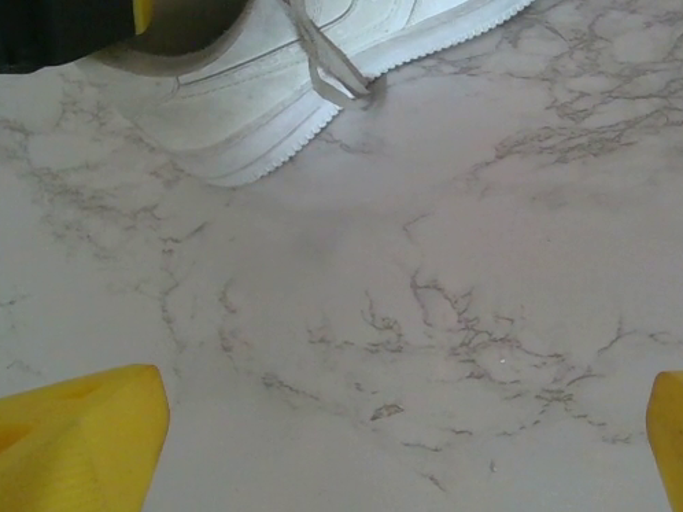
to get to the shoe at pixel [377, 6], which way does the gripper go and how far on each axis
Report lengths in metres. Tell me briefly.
0.016 m left, 0.042 m up and 0.211 m forward to get there.

